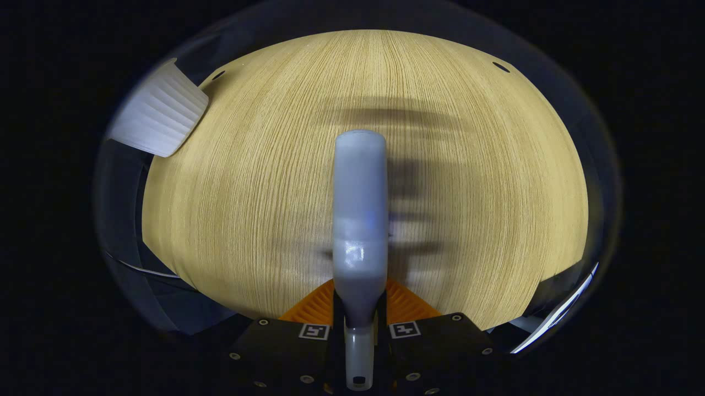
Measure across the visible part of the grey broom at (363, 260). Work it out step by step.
Actual size ≈ 3.3 cm
Edges: (332, 260), (387, 260)
Apparent size = 387 - 332 = 55 px
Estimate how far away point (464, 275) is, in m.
0.13
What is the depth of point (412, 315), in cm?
7.3
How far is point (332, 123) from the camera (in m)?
0.17
